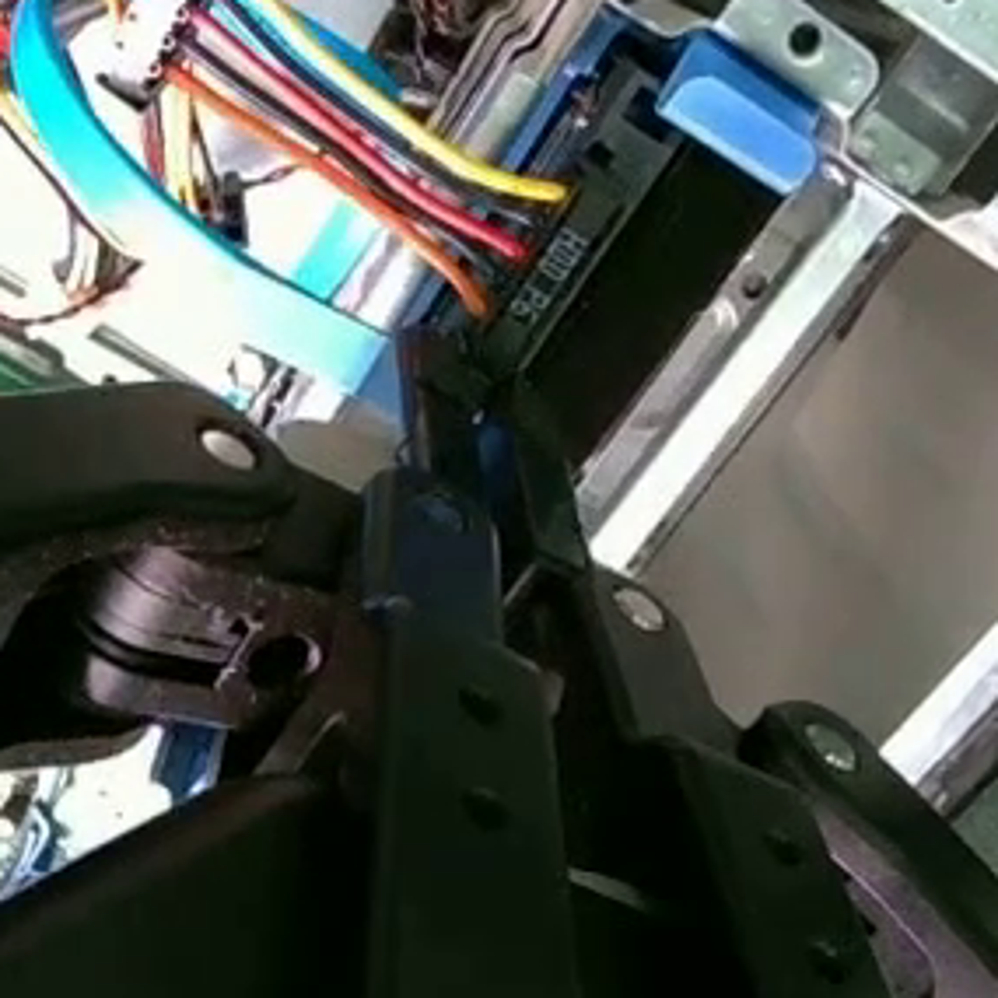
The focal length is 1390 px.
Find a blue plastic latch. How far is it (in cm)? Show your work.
Position in the image: (719, 99)
Edges: (676, 69), (813, 160)
Apparent size = √((813 - 676)² + (160 - 69)²) = 164 px
True size ≈ 1.7 cm
Depth = focal length × true size / apparent size = 1390 × 1.7 / 164 = 14.4 cm
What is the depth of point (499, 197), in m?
0.148
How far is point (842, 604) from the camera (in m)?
0.235
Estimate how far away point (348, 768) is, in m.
0.090
